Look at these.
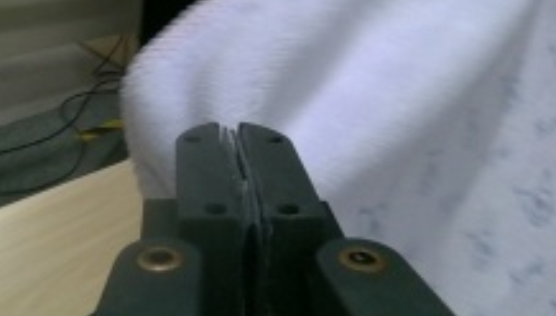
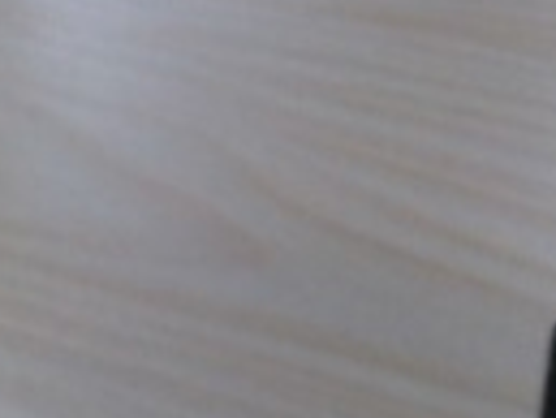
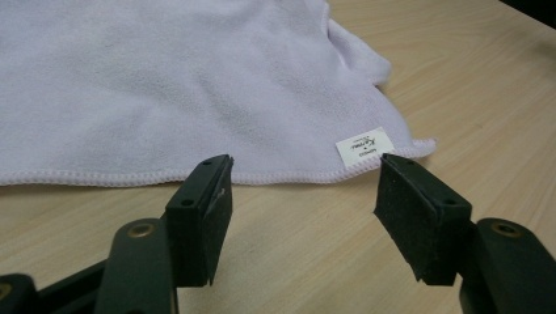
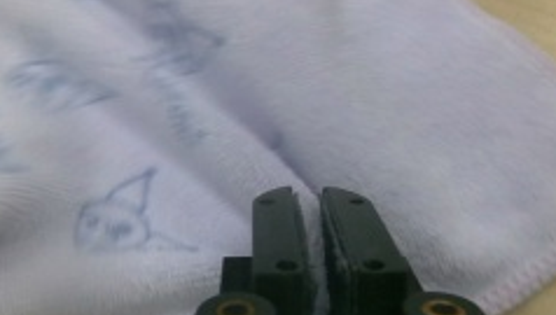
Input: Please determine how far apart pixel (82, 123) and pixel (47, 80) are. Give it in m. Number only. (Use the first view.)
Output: 0.25
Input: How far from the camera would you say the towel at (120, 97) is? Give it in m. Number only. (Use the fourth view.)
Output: 0.14
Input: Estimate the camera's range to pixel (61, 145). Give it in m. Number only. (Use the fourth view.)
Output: 0.13
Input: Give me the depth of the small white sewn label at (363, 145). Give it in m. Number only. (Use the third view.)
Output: 0.20
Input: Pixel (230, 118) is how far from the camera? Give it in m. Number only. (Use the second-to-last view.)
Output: 0.19
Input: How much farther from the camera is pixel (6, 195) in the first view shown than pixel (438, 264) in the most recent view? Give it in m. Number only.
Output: 1.33
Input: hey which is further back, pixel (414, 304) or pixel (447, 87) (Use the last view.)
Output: pixel (447, 87)
